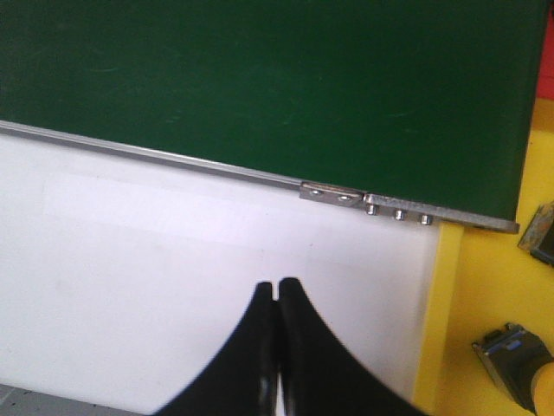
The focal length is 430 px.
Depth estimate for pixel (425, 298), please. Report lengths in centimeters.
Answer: Around 27.9 cm.
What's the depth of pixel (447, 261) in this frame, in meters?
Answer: Around 0.257 m.
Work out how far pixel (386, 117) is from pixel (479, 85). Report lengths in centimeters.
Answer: Around 5.0 cm.
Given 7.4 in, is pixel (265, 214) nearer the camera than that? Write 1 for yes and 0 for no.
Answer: 0
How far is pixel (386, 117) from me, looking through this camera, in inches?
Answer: Around 8.7 in.
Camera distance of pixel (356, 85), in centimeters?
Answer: Around 22.4 cm.
